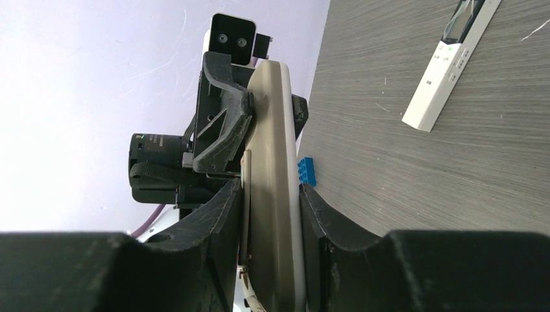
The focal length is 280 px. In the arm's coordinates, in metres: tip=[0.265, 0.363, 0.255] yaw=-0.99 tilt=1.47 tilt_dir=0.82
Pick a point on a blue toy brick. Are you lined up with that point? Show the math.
Blue toy brick: pixel (306, 170)
Going straight down, the gripper lands at: (538, 224)
Gap right in the image ≈ -0.347 m
Gap up in the image ≈ 0.175 m
Image right, in the arm's axes = (cos(yaw), sin(yaw)) = (cos(-0.99), sin(-0.99)) = (0.549, -0.836)
Image up, in the arm's axes = (-sin(yaw), cos(yaw)) = (0.836, 0.549)
Move = gap right × image right + gap up × image up = -0.347 × (0.549, -0.836) + 0.175 × (0.836, 0.549) = (-0.044, 0.386) m
New position = tip + move = (0.265, 0.363) + (-0.044, 0.386) = (0.221, 0.749) m
Distance to move = √((-0.044)² + 0.386²) = 0.388 m
Lined up (within 0.02 m)? 0.388 ≥ 0.02, so no
